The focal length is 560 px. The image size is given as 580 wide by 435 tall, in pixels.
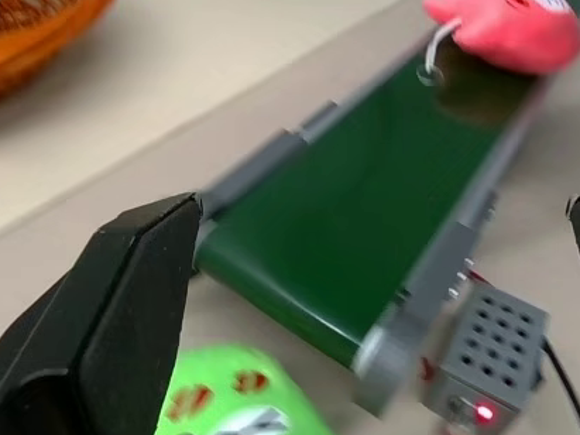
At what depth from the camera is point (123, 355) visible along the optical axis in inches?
2.76

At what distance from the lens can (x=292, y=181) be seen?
256 mm

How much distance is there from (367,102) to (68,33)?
0.586 ft

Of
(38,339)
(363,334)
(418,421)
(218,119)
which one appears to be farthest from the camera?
(218,119)

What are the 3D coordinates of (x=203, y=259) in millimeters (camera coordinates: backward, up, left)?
(-226, -16, 34)

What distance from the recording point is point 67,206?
0.31 m

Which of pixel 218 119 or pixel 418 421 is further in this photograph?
pixel 218 119

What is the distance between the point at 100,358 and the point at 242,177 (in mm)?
192

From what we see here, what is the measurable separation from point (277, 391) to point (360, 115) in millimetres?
155

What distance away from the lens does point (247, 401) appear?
205mm

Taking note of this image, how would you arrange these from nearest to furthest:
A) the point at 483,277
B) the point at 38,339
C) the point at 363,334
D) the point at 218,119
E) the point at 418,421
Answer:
the point at 38,339 < the point at 363,334 < the point at 418,421 < the point at 483,277 < the point at 218,119

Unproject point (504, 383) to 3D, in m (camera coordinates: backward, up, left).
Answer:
(-0.239, -0.072, -0.093)

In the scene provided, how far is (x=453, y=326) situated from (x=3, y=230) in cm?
22.9

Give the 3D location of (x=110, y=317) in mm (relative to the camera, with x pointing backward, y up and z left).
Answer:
(-67, -11, 20)

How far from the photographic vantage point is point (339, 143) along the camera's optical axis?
0.28 meters

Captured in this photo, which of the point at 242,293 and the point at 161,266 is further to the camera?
the point at 242,293

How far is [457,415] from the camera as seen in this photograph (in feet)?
0.80

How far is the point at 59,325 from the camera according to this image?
0.213 ft

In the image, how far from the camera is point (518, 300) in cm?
26.3

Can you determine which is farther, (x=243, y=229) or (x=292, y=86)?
(x=292, y=86)

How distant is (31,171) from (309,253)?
0.608ft

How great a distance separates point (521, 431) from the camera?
249 millimetres
